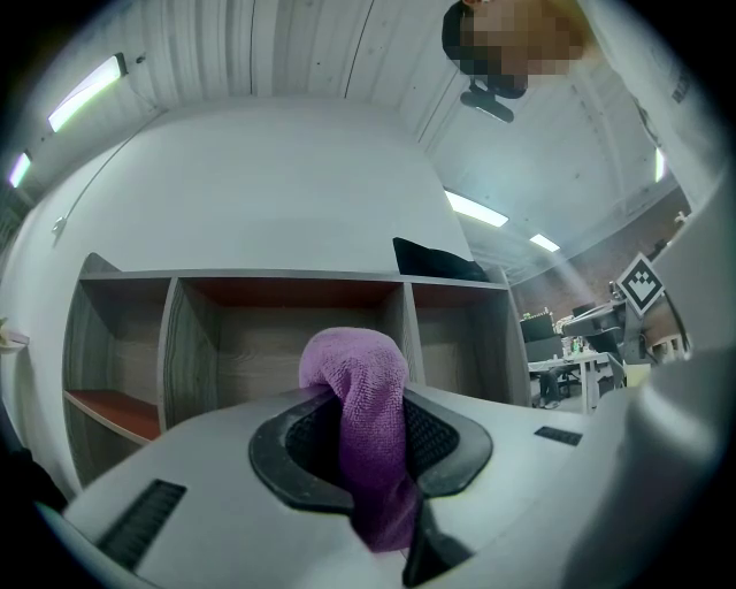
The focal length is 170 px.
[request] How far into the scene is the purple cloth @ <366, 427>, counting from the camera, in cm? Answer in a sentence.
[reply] Along the camera's viewing axis, the purple cloth @ <366, 427> is 7.4 cm out.
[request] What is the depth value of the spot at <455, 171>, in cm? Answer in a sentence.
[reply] The camera is separated from the spot at <455, 171> by 160.2 cm.
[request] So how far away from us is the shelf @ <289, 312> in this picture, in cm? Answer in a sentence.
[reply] The estimated depth of the shelf @ <289, 312> from the camera is 30.5 cm.
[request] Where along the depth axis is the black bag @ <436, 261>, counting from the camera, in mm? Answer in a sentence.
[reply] In this image, the depth of the black bag @ <436, 261> is roughly 339 mm.
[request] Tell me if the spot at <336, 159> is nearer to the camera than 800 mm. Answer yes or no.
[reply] yes
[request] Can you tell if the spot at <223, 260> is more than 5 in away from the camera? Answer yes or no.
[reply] yes
